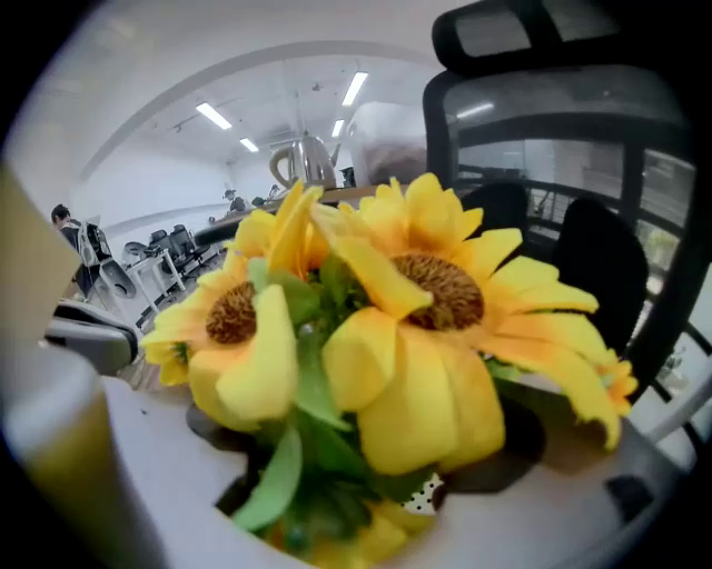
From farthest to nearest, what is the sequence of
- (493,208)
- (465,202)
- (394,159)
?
(394,159) → (465,202) → (493,208)

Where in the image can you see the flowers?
(423, 335)

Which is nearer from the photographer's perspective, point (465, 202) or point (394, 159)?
point (465, 202)

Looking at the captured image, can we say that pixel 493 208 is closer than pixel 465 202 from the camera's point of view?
Yes

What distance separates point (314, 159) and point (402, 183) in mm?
298

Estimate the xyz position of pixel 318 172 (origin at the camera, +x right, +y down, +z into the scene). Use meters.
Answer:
(-0.125, -0.378, 0.487)

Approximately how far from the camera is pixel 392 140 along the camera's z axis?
40.1 cm

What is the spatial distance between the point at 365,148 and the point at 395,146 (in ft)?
0.31

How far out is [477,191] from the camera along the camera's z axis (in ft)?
0.70

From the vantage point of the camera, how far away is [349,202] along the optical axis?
45.2 centimetres

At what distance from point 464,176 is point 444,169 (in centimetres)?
4.8

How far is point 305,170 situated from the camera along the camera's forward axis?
478 millimetres

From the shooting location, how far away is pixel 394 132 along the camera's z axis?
39.0 cm

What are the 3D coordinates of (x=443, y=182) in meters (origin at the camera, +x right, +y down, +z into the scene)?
(0.161, -0.195, 0.265)

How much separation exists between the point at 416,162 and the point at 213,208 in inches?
226.89

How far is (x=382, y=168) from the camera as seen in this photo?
43.2 centimetres

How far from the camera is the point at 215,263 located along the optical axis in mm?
3146

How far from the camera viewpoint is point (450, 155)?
239 mm
